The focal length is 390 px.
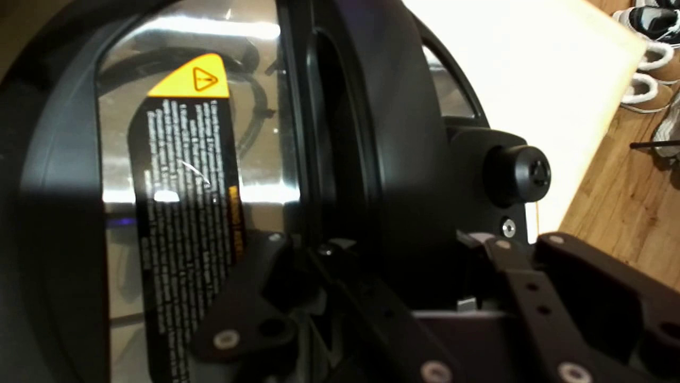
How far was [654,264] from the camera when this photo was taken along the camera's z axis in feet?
4.167

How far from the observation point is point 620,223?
1.239 metres

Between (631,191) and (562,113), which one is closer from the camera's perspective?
(562,113)

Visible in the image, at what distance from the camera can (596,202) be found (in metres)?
1.220

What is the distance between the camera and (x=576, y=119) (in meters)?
0.317

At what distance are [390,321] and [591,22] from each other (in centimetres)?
33.9

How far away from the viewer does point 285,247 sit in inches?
4.98

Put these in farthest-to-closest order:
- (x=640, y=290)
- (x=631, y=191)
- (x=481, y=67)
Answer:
(x=631, y=191) > (x=481, y=67) > (x=640, y=290)

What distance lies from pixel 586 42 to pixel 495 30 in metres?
0.078

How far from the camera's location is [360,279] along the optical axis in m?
0.104

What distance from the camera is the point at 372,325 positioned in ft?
0.277

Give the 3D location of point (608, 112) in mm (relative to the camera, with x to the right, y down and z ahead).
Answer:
(219, -66, 322)

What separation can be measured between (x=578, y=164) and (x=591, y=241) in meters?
1.095

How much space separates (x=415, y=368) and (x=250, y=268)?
2.33 inches

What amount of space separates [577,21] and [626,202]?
1.182 m

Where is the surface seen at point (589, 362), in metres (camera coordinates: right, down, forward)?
(0.047, 0.032, 0.074)

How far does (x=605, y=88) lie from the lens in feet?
1.046

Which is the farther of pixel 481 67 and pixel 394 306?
pixel 481 67

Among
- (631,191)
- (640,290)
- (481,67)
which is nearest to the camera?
(640,290)

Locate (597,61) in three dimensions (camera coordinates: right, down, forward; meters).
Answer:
(0.207, -0.106, 0.316)

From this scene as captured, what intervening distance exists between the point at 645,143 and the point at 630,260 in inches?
14.70

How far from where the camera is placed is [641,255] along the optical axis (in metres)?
1.259

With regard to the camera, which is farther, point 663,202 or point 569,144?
point 663,202
